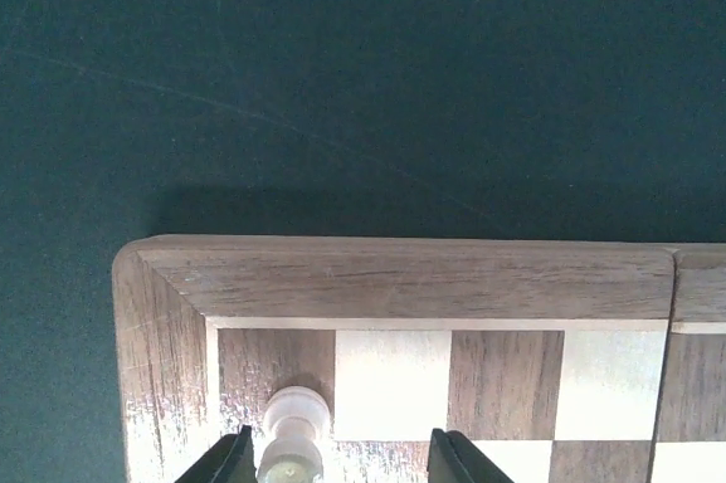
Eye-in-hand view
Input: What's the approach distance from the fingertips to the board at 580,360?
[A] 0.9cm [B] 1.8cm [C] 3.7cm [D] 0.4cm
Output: [C]
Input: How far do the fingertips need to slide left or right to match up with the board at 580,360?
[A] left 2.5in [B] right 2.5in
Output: [B]
